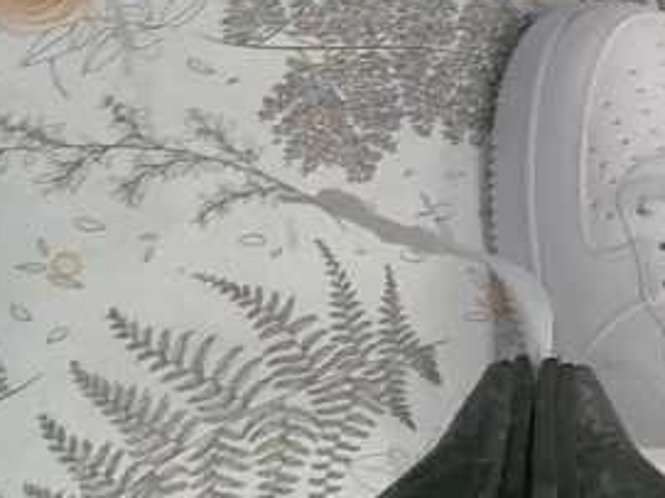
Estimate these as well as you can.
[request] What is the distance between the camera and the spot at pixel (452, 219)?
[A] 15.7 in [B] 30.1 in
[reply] A
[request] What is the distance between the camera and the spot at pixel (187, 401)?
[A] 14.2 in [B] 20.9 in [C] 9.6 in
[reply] A
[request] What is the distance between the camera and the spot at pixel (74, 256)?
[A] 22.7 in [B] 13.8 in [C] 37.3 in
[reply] B
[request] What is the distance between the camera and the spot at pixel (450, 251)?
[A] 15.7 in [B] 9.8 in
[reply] A
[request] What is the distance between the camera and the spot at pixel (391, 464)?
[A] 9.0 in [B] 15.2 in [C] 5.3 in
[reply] B
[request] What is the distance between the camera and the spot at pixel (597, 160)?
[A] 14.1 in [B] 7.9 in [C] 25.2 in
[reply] A
